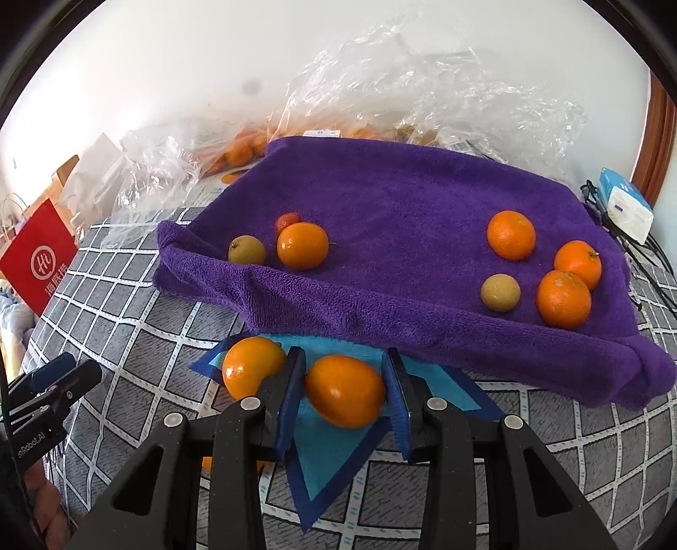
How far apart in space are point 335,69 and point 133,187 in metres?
0.317

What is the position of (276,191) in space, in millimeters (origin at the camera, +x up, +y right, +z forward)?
(92, -63, 231)

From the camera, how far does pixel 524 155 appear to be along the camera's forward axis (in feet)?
0.864

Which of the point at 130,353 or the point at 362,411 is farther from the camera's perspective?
the point at 130,353

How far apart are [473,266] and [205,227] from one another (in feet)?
0.644

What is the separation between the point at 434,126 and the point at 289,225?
23.1cm

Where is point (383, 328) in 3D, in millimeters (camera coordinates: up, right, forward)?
(-19, 19, 122)

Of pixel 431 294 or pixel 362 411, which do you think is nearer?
pixel 362 411

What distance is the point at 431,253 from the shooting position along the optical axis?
17.6cm

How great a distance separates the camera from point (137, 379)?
0.125m

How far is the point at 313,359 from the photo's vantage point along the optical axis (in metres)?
0.136

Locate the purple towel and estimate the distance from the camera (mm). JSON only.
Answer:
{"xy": [381, 203], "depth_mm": 220}

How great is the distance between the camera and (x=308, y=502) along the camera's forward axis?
8.7 cm

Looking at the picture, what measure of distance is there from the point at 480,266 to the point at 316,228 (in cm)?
11.6

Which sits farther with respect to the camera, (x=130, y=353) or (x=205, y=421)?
(x=130, y=353)

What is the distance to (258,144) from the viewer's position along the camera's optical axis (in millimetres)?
331

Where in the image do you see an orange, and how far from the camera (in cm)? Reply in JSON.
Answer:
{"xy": [344, 390], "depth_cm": 9.5}

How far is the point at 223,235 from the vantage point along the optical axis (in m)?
0.184

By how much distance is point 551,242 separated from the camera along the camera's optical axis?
7.13 inches
